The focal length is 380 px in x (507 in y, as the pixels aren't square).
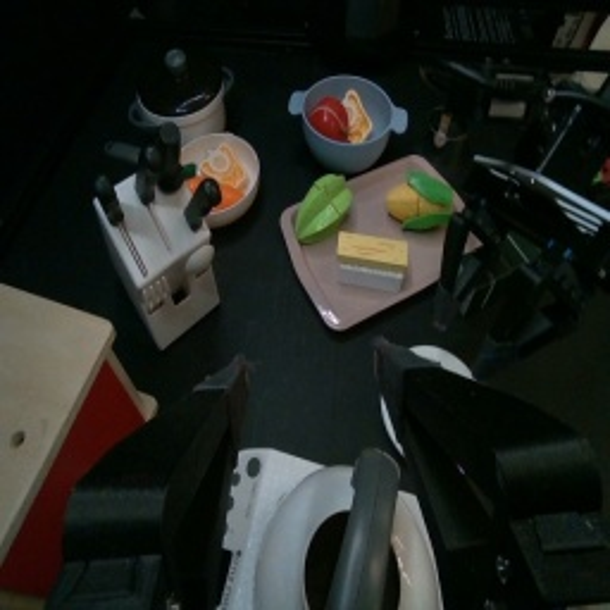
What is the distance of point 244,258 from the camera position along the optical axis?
0.43 m

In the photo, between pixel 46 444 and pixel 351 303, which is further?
pixel 351 303

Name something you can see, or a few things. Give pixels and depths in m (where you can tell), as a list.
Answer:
- black pot (177, 96): 0.466 m
- white knife block (156, 258): 0.297 m
- white kettle (332, 537): 0.213 m
- fruit bowl (346, 113)

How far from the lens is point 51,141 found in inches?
20.31

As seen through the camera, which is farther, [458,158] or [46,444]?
[458,158]

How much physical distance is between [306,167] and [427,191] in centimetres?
16.0

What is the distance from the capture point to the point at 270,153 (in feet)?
1.67

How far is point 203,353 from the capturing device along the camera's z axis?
1.239 feet

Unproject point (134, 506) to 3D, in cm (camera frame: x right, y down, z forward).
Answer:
(-3.2, 2.8, 6.9)

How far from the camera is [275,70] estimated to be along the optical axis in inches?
23.42

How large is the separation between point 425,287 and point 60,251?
42.1 centimetres

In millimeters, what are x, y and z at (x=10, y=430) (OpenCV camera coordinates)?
(-187, 58, 234)

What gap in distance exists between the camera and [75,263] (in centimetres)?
42.9

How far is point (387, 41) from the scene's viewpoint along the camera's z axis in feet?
1.95

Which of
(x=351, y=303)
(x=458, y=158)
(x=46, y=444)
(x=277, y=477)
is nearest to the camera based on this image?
(x=46, y=444)

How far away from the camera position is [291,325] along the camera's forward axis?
1.288 feet

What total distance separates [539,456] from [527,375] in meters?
0.34

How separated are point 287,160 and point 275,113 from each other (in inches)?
3.26
